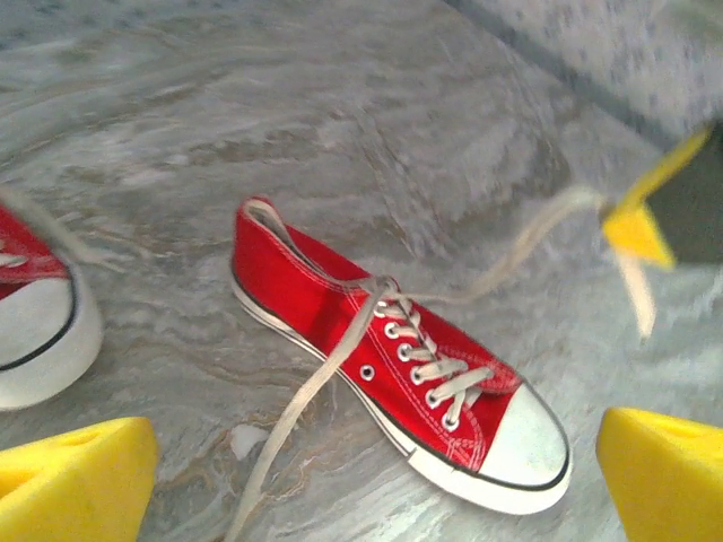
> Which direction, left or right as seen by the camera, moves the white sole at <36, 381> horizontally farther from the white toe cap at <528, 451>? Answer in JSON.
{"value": "left"}
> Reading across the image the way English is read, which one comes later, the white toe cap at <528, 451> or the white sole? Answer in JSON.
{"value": "the white toe cap"}
